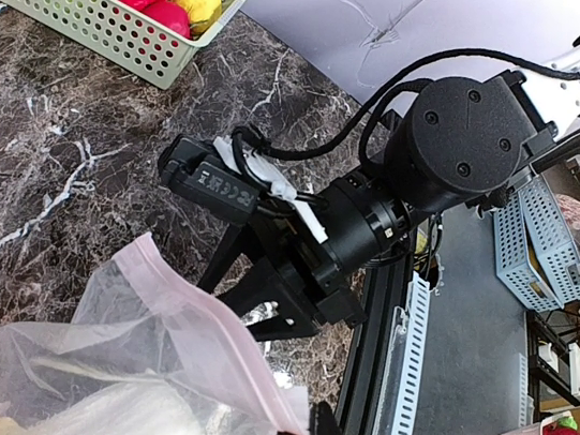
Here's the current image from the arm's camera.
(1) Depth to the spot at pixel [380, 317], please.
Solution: 43.1 centimeters
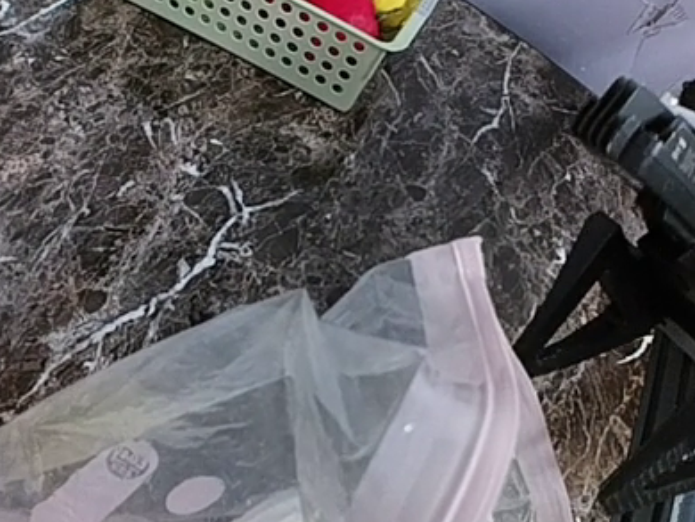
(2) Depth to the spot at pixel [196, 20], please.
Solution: 44.7 centimeters
